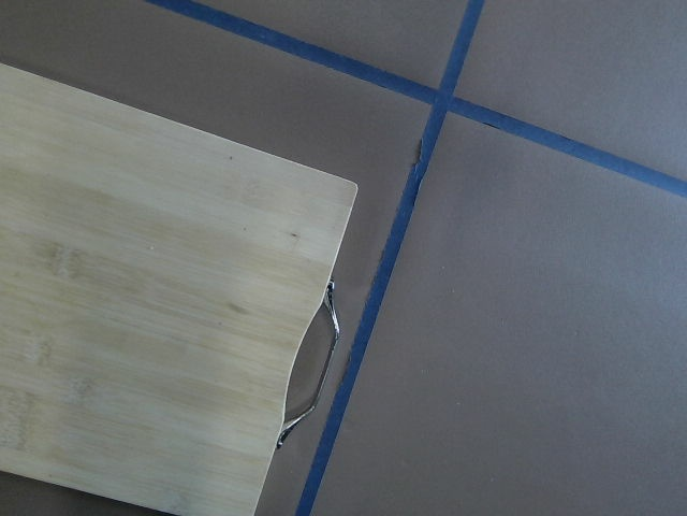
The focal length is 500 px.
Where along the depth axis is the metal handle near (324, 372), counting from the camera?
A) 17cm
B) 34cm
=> B
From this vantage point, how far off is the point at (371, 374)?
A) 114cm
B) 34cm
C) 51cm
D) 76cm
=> B
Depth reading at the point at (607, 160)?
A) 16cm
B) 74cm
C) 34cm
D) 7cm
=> C
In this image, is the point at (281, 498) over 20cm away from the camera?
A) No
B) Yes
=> B
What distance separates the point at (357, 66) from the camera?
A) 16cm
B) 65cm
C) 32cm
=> C
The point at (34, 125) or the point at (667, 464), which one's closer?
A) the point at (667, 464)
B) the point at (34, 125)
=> B
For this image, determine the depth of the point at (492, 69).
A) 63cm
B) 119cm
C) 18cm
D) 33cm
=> D
